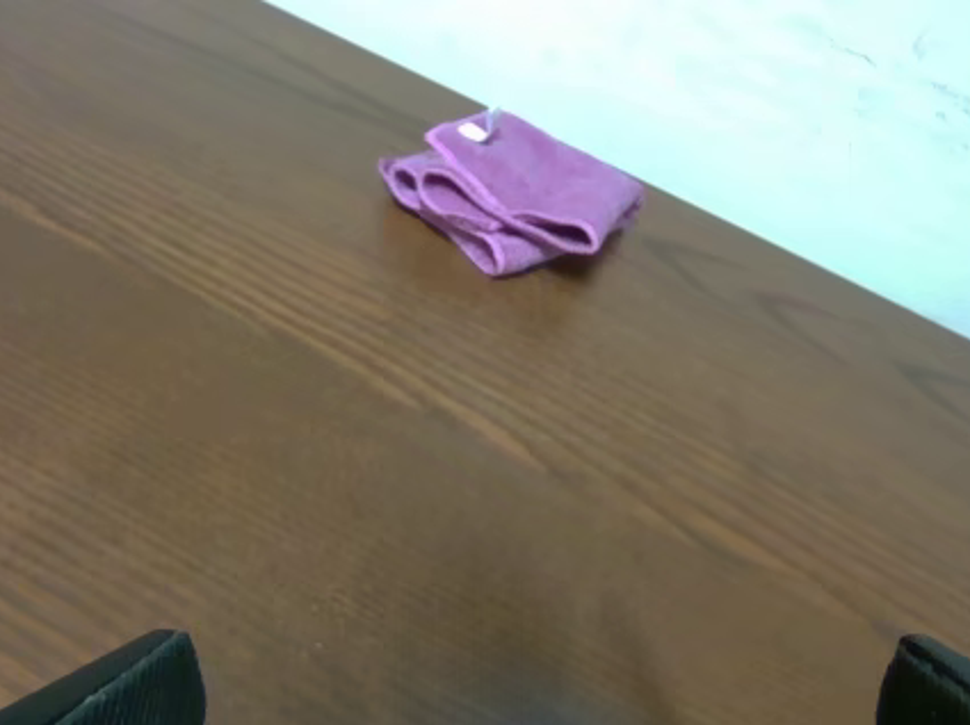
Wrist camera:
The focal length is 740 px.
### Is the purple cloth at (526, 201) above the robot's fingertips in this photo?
yes

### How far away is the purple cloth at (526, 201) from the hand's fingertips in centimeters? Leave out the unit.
36.7

